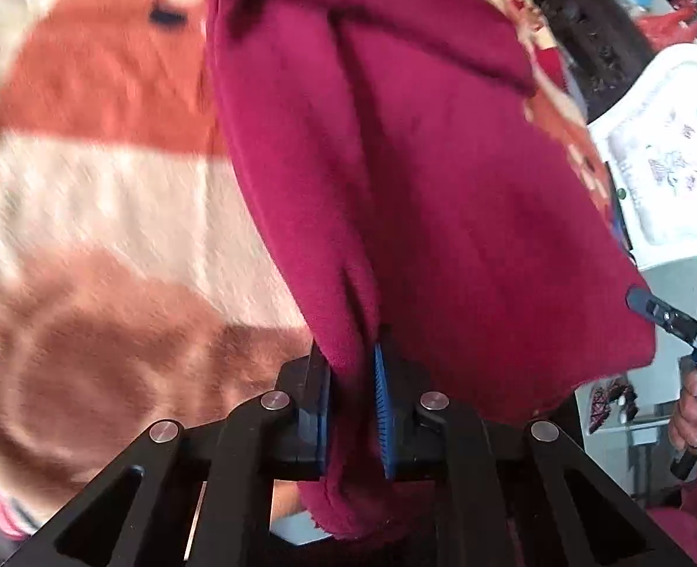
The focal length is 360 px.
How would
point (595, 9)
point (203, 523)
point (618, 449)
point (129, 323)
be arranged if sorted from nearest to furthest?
point (203, 523) < point (129, 323) < point (595, 9) < point (618, 449)

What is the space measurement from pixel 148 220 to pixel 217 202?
37 mm

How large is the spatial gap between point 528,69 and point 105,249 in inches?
17.25

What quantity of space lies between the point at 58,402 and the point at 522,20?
102.8 cm

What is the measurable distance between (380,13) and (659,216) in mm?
754

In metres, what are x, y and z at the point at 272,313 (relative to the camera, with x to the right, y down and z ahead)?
(-0.036, 0.015, 0.170)

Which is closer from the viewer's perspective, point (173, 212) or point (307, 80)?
point (173, 212)

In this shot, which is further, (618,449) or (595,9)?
(618,449)

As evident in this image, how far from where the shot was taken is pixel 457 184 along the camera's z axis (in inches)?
9.07

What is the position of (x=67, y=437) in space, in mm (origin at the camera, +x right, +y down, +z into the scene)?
(-112, 66, 103)

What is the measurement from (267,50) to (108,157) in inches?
4.34

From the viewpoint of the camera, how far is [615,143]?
627 millimetres

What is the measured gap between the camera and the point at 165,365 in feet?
0.452

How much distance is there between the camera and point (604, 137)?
647 millimetres

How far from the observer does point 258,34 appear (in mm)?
181

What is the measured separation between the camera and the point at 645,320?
22.6 cm

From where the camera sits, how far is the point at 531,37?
24.10 inches

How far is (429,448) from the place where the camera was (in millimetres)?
75

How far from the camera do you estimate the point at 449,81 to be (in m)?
0.261

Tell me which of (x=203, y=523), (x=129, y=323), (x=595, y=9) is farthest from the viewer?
(x=595, y=9)

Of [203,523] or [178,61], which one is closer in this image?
[203,523]

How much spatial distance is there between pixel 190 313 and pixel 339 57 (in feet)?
0.570

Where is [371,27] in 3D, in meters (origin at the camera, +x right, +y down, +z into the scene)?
(0.019, -0.210, 0.245)
